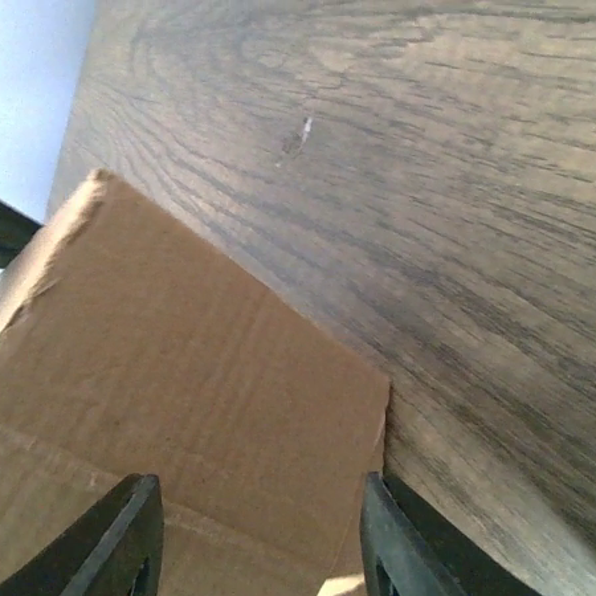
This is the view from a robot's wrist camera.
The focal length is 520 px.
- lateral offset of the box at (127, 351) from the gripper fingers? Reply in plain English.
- Compared with the fingertips, the box at (127, 351) sits off to the side by 1.0 inches to the left.
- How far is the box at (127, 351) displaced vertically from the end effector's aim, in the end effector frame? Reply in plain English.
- To line the gripper up with the box at (127, 351) in its own frame, it must move 0.9 inches up.
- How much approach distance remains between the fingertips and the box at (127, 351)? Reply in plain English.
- Depth-wise, along the approach, the box at (127, 351) lies in front of the fingers by 0.7 inches.
